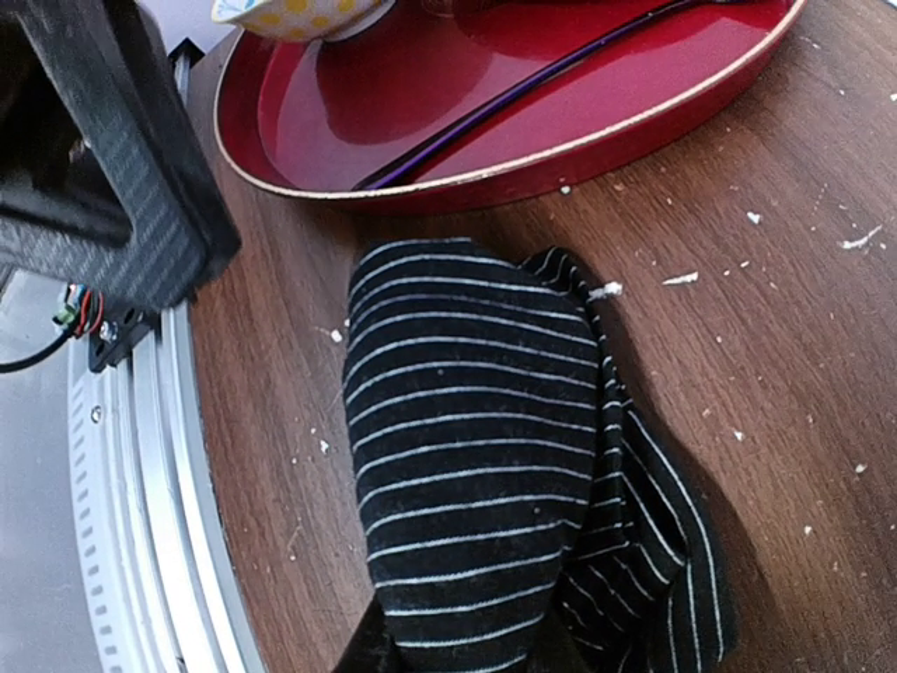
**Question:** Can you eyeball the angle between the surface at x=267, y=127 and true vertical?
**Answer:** roughly 53 degrees

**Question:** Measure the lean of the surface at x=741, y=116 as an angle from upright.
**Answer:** roughly 90 degrees

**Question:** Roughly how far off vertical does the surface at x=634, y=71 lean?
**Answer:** roughly 88 degrees

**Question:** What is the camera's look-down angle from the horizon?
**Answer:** roughly 60 degrees

